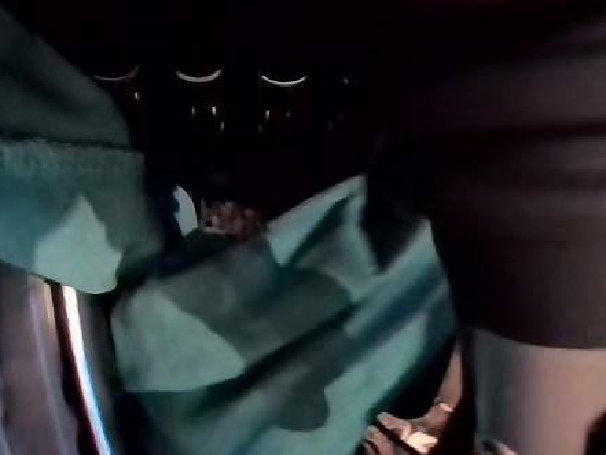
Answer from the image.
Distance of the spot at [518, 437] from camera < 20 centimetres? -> Yes.
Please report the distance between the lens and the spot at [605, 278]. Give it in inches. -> 2.7 inches.
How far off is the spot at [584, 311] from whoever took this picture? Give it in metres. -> 0.072 metres.
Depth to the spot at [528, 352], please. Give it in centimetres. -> 7.9 centimetres.
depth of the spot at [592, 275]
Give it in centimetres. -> 6.9 centimetres.
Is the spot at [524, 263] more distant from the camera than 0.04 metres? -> Yes.
